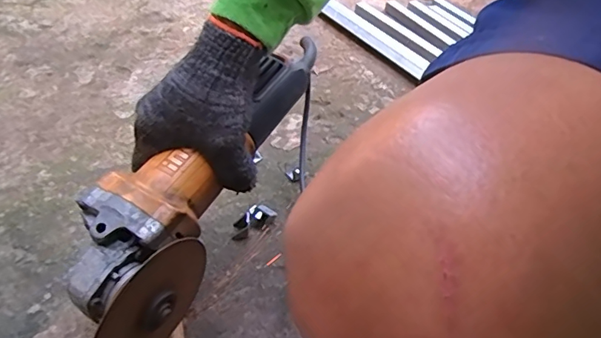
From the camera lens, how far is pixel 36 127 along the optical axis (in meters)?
0.62

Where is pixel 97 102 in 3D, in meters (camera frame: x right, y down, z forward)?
(-0.268, -0.089, 0.662)

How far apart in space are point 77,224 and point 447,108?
450 millimetres

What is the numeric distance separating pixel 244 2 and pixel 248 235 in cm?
24.0

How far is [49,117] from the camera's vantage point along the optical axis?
25.01 inches

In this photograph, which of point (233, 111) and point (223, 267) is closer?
point (233, 111)

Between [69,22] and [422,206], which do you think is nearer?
[422,206]

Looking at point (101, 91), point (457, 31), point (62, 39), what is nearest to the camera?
point (101, 91)

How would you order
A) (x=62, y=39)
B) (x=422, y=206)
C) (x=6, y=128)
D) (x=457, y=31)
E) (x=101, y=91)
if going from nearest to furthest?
(x=422, y=206)
(x=6, y=128)
(x=101, y=91)
(x=62, y=39)
(x=457, y=31)

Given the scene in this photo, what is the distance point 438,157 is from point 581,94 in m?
0.06

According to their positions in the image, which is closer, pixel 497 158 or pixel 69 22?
pixel 497 158

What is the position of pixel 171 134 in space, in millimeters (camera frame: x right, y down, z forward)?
(-94, -25, 363)

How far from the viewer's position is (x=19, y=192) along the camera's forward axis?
0.53 m

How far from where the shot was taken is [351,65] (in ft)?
2.59

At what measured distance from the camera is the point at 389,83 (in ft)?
2.46

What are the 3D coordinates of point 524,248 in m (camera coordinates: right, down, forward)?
(0.055, 0.019, 0.114)

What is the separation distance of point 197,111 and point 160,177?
5.5 cm

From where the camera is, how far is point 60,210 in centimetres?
50.9

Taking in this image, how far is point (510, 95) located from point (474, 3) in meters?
1.02

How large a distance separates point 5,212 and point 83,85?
24.6cm

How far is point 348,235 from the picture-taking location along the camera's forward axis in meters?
0.14

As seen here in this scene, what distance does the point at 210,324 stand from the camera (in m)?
0.41

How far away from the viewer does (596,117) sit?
0.14 metres
